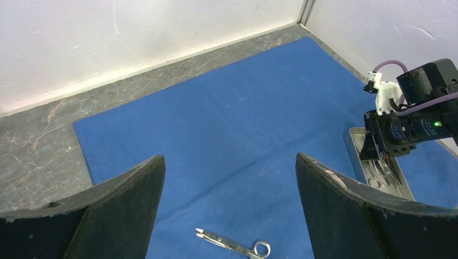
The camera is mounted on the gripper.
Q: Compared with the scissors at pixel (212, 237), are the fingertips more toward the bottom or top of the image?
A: Top.
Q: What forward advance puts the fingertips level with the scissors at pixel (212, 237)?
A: ~0.036 m.
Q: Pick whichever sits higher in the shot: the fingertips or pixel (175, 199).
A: The fingertips.
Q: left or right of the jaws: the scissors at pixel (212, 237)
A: Left.
